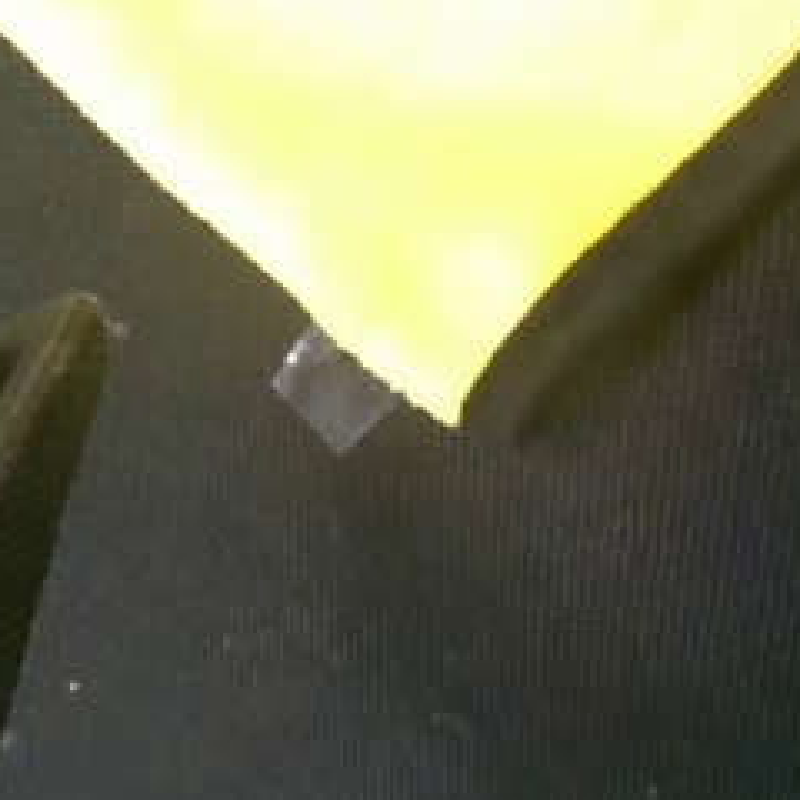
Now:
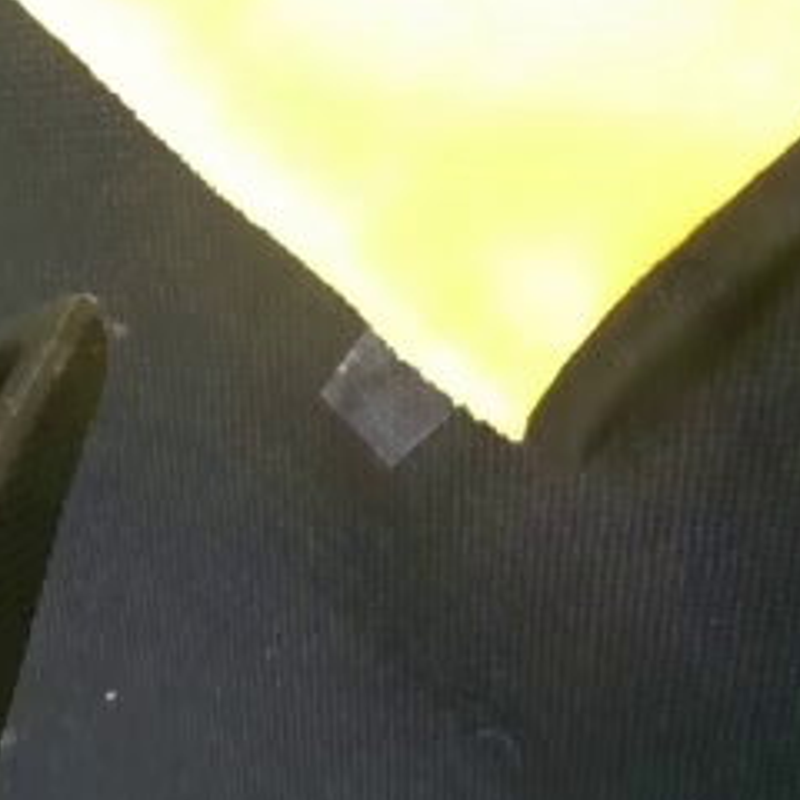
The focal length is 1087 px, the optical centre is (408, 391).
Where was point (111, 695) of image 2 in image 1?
[74, 685]
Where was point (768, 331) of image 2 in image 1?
[702, 317]
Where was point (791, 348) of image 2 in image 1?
[724, 333]
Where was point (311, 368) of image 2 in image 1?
[261, 359]
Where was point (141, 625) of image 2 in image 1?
[102, 615]
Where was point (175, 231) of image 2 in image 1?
[125, 225]
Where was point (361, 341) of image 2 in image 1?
[307, 332]
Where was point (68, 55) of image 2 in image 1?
[17, 52]
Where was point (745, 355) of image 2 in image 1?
[680, 340]
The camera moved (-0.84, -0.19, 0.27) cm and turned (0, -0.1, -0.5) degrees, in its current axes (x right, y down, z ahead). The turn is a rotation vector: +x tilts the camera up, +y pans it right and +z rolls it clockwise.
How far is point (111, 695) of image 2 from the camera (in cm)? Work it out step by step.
In image 1: (74, 685)
Lens distortion: small
Without the rotation = (74, 685) rotated by (0, 0.1, 0.5) degrees = (74, 682)
Disparity in x = 74 − 111 = -37 px
Pixels from centre = 74 − 408 = -334 px
Depth = (focal length × move right − pixels from centre × move ahead) ÷ disparity = (1087 × (-0.84) − (-334) × 0.27) ÷ (-37) = (-913.08 − (-90.18)) ÷ (-37) = -822.9 ÷ (-37) = 22.2 cm
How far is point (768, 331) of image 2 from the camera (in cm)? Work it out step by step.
In image 1: (702, 317)
Lens distortion: small
Without the rotation = (702, 317) rotated by (0, 0.1, 0.5) degrees = (705, 320)
Disparity in x = 705 − 768 = -63 px
Pixels from centre = 705 − 408 = 297 px
Depth = (focal length × move right − pixels from centre × move ahead) ÷ disparity = (1087 × (-0.84) − 297 × 0.27) ÷ (-63) = (-913.08 − 80.19) ÷ (-63) = -993.27 ÷ (-63) = 15.8 cm
